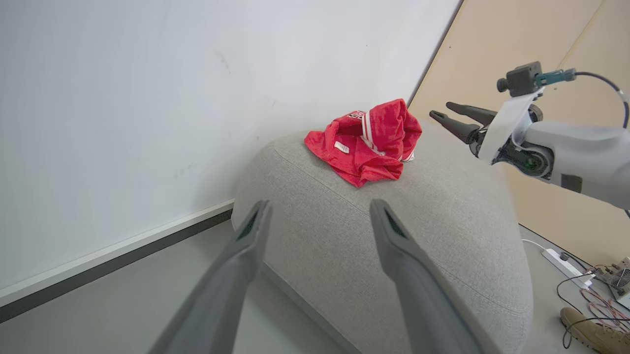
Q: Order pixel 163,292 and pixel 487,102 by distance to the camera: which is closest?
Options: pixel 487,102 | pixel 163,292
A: pixel 163,292
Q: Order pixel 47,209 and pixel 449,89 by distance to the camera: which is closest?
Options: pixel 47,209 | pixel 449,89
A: pixel 47,209
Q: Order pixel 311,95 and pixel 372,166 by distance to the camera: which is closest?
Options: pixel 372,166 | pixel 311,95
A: pixel 372,166
